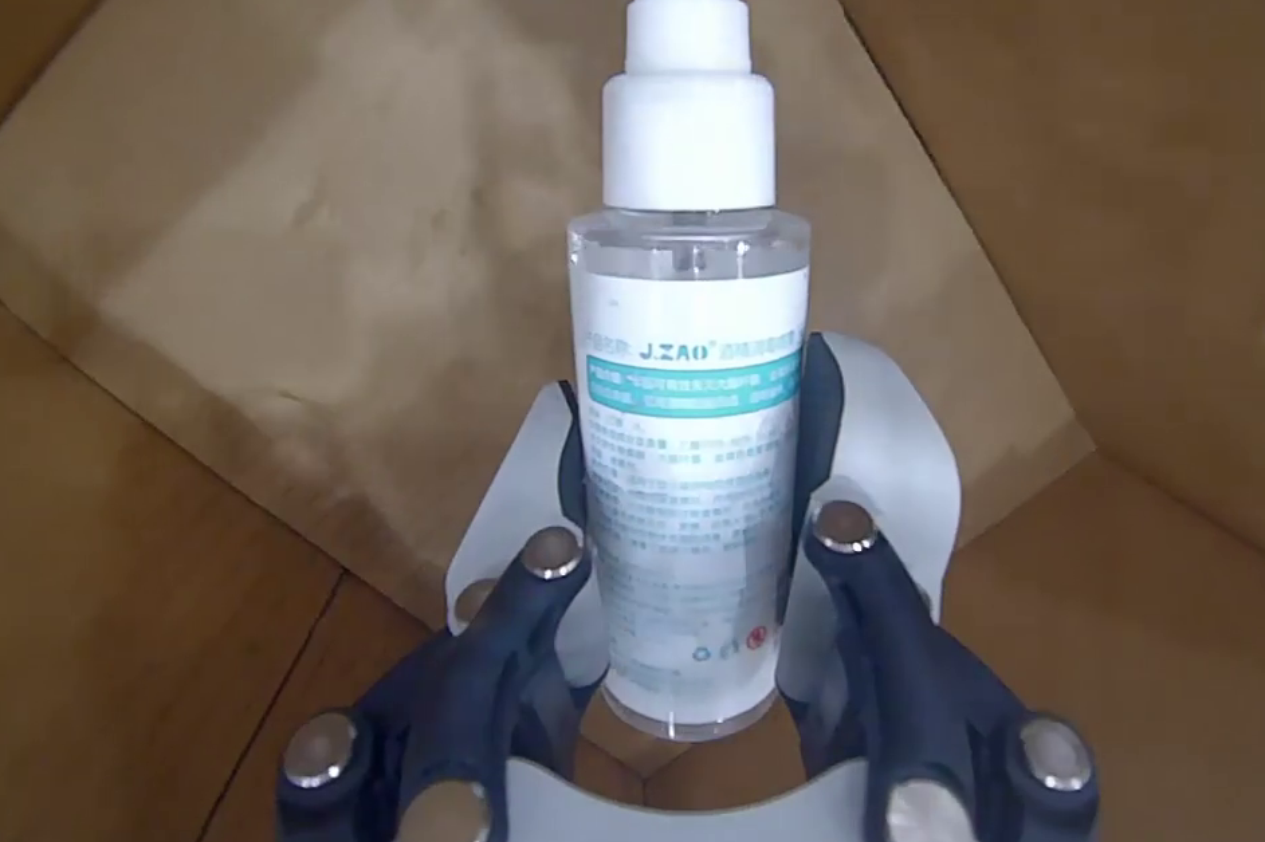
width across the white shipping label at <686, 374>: 0.03 metres.
